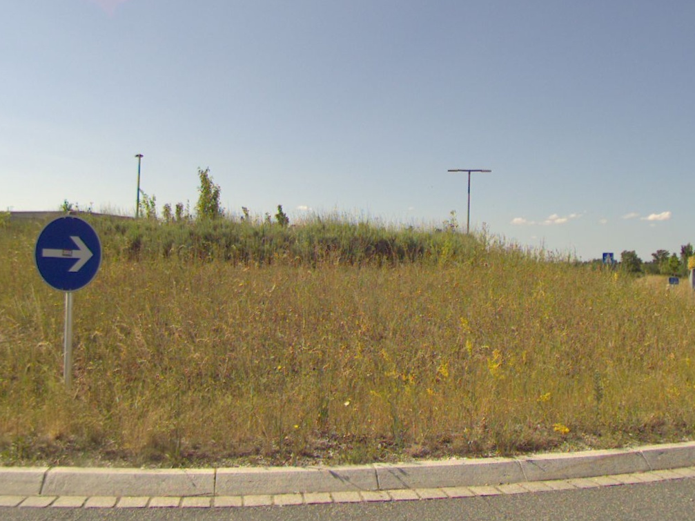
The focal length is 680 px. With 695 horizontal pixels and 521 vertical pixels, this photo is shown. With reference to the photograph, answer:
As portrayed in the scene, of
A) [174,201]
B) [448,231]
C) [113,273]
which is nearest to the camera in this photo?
[113,273]

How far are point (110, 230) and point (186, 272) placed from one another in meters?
3.54

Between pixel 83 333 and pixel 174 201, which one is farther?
pixel 174 201

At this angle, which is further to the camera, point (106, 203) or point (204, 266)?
point (106, 203)

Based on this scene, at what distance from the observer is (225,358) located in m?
6.97

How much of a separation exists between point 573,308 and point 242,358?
5094 millimetres

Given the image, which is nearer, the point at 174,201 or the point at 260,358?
the point at 260,358

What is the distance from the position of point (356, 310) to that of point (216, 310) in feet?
6.11

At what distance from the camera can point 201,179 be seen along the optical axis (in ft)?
48.6

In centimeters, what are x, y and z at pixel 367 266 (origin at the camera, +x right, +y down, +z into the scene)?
(32, 10, 1103)

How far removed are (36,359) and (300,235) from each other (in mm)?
5910

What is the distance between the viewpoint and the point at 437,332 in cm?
800

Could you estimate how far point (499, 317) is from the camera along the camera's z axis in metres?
8.68

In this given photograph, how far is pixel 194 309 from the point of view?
7.95 m

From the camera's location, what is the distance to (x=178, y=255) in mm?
9924

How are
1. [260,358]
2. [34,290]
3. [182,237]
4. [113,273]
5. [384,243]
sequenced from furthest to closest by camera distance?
[384,243]
[182,237]
[113,273]
[34,290]
[260,358]

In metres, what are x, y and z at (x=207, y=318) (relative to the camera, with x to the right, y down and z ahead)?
(-1.61, 0.63, 7.77)

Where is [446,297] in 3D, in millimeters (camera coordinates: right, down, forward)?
(1306, 474, 9098)

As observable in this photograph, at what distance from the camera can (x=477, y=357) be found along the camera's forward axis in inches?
281

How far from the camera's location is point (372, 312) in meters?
8.44

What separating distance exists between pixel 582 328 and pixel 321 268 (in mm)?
3821

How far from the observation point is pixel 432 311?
28.1ft

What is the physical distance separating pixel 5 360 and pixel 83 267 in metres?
2.13
